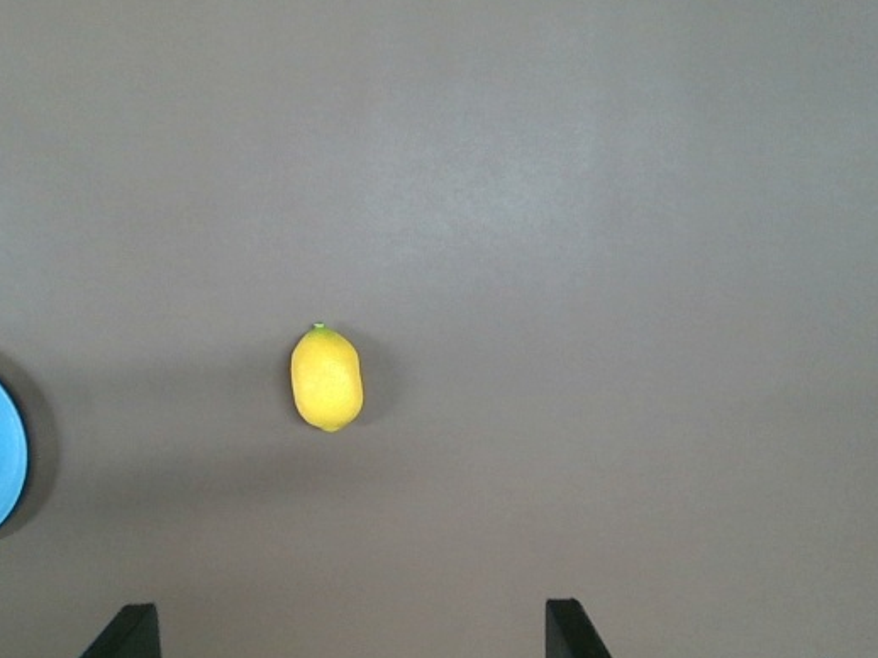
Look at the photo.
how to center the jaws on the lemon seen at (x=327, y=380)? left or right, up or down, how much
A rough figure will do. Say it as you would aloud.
four centimetres left / one centimetre up
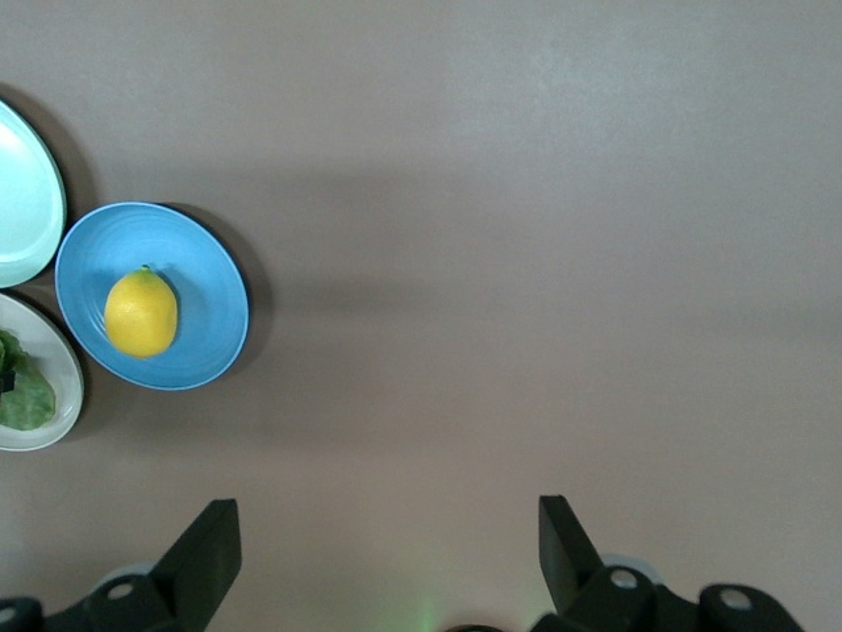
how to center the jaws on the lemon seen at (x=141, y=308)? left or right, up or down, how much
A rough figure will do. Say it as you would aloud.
twenty-five centimetres left / three centimetres up
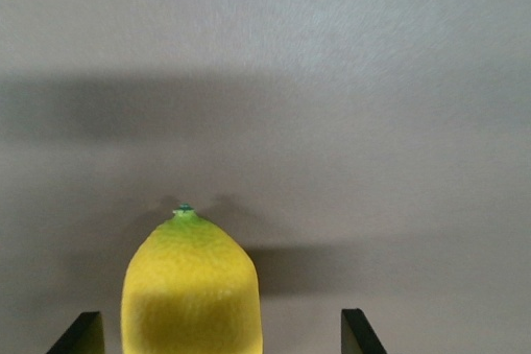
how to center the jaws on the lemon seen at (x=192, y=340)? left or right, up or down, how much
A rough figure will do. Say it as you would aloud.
one centimetre left / zero centimetres down
